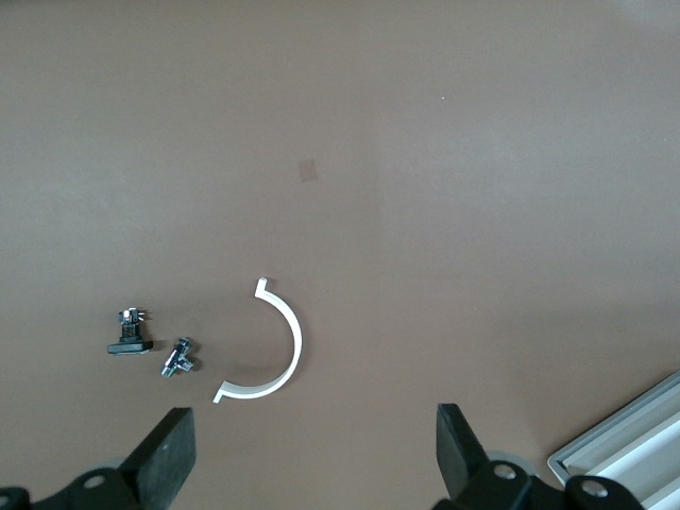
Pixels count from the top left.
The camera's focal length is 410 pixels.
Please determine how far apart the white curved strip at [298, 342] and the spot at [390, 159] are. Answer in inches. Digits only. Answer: 11.5
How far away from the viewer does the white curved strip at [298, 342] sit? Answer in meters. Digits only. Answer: 0.594
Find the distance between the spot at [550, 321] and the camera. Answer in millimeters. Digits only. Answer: 603
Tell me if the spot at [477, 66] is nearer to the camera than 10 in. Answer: No.
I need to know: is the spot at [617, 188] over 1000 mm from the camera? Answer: No.
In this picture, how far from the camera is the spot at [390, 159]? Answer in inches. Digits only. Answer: 22.8
